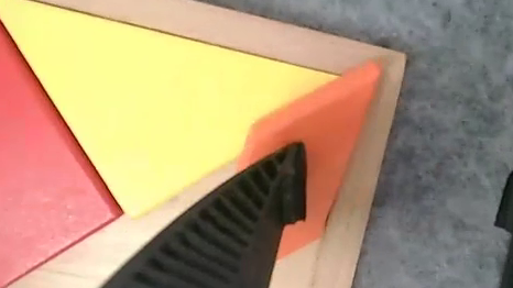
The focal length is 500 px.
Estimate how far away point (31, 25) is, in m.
0.13
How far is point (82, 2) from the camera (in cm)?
12.9
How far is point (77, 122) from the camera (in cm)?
12.9
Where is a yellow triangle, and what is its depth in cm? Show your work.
Pixel: (160, 108)
Endpoints: (119, 204), (161, 33)
Span in the image = sqrt((161 - 119)^2 + (204 - 33)^2) = 176 px
True span ≈ 4.6 cm
Depth = focal length * true span / span in the image = 500 * 4.6 / 176 = 13.1 cm
